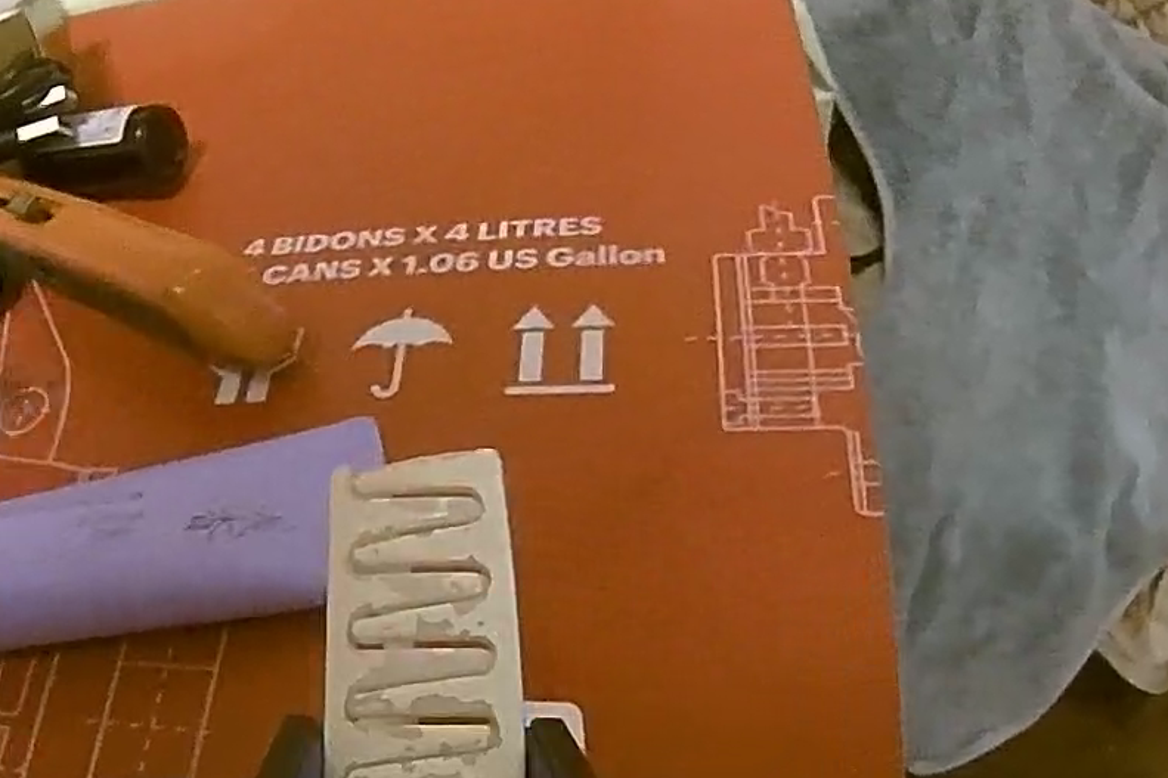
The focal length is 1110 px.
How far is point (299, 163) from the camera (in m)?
0.298
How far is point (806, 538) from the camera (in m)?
0.202
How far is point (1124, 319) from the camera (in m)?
0.522
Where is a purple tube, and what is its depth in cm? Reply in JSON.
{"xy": [115, 561], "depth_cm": 20.8}
